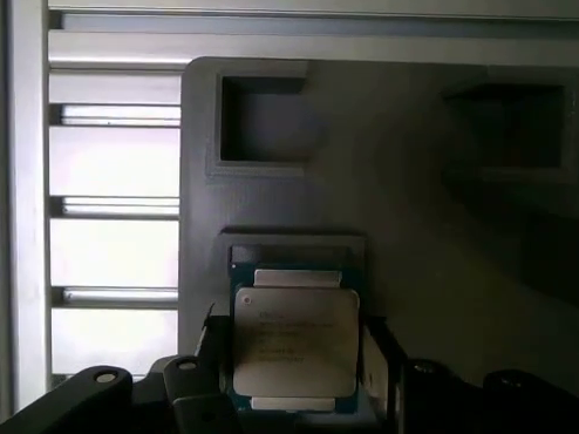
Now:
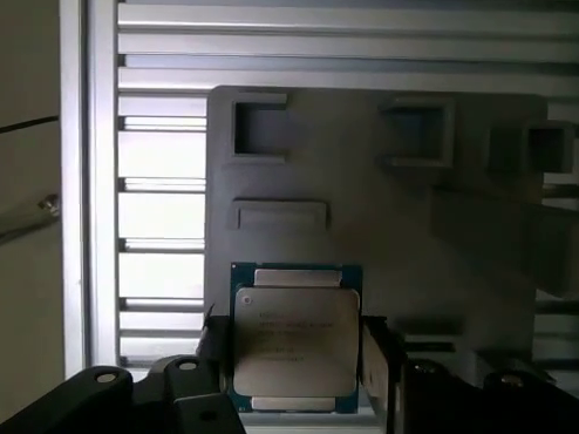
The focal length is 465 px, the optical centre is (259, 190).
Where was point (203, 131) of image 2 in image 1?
[175, 127]
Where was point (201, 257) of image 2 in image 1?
[173, 315]
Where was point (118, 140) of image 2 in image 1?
[50, 139]
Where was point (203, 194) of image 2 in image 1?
[176, 220]
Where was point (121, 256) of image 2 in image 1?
[55, 312]
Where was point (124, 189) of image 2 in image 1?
[61, 213]
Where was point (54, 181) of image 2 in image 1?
hidden
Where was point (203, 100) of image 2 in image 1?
[175, 80]
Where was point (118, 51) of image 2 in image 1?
[50, 5]
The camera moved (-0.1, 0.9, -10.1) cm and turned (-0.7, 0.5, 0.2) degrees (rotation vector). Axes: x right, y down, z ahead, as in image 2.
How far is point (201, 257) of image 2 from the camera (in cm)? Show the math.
In image 1: (173, 315)
Lens distortion: small
Corrected for the turn = (173, 315) rotated by (0.7, -0.5, -0.2) degrees = (170, 309)
Shift in y = 309 - 257 = 52 px
Pixels from centre = 309 - 190 = 119 px
Depth = (focal length · move down - pixels from centre · move ahead) / shift = (465 · 0.9 - 119 · (-10.1)) / 52 = (418.5 - (-1201.9)) / 52 = 1620.4 / 52 = 31.2 cm
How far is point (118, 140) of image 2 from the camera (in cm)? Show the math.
In image 1: (50, 139)
Lens distortion: small
Corrected for the turn = (50, 139) rotated by (0.7, -0.5, -0.2) degrees = (45, 134)
Shift in x = 45 - 118 = -73 px
Pixels from centre = 45 - 259 = -214 px
Depth = (focal length · move right - pixels from centre · move ahead) / shift = (465 · (-0.1) - (-214) · (-10.1)) / (-73) = (-46.5 - 2161.4) / (-73) = -2207.9 / (-73) = 30.2 cm
